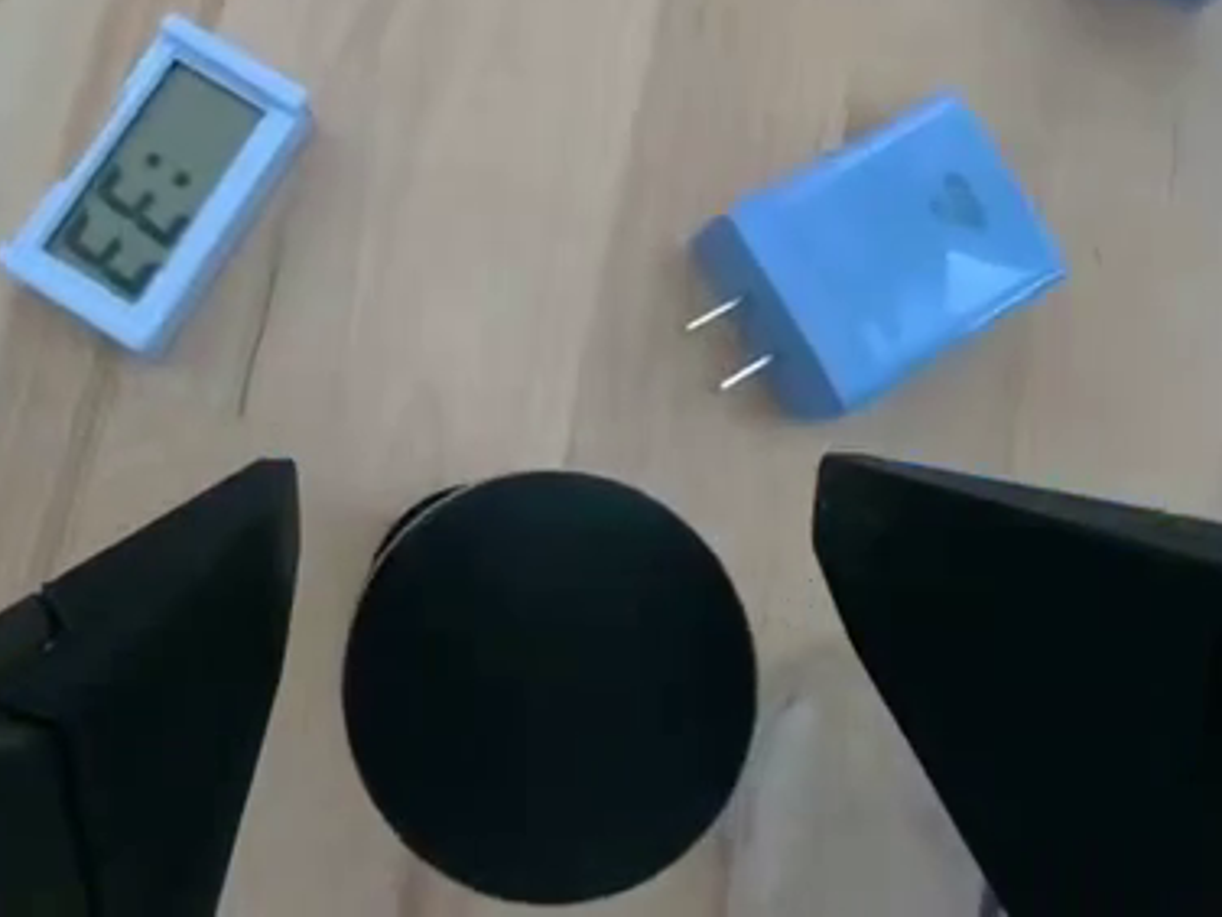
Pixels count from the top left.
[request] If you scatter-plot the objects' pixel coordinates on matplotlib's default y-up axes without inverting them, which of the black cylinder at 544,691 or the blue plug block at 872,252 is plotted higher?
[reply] the black cylinder
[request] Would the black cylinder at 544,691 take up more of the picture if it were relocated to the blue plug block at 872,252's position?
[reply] no
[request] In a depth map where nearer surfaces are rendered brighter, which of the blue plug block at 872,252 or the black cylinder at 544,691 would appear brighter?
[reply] the black cylinder
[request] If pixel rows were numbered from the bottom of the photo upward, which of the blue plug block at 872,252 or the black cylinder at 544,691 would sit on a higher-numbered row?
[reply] the blue plug block
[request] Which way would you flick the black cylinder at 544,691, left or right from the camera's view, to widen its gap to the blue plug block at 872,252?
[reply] left
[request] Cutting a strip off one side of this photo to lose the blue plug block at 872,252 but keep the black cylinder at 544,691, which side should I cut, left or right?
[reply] right
